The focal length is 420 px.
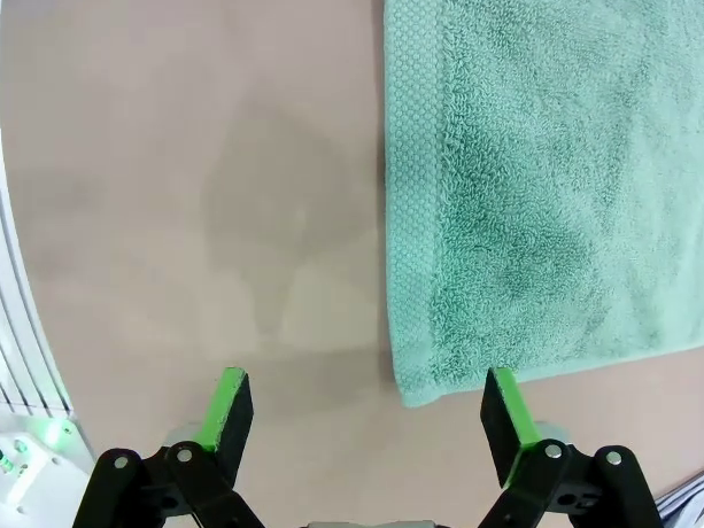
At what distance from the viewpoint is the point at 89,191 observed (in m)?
0.14

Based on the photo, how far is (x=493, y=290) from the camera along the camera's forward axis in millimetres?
167

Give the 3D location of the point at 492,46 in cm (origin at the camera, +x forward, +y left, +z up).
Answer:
(13.1, -5.0, 7.9)

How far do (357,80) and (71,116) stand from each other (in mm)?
107

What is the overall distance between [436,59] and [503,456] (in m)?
0.13

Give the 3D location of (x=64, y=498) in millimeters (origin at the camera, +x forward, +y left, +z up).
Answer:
(315, 305, -246)

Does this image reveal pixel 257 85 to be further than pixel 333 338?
No

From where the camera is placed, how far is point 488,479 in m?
0.22

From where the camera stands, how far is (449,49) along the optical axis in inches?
5.03

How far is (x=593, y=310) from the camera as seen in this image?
0.18 m

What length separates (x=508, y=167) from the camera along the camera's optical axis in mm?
146

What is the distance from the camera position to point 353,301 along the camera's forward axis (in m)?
0.16

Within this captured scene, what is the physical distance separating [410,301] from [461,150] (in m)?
0.06

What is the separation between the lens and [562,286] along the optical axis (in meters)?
0.17

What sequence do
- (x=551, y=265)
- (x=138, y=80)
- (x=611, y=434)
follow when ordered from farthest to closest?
(x=611, y=434)
(x=551, y=265)
(x=138, y=80)

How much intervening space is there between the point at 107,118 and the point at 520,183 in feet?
0.51

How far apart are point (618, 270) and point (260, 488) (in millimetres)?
217

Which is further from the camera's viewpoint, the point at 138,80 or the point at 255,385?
the point at 255,385

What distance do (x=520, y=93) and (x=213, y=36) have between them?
0.11 m

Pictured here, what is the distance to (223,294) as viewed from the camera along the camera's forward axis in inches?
6.18

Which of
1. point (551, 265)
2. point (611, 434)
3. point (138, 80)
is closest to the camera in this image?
point (138, 80)

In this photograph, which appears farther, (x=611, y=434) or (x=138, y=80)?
(x=611, y=434)

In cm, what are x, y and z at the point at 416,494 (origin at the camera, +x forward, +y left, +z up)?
(21.6, -3.8, -13.4)
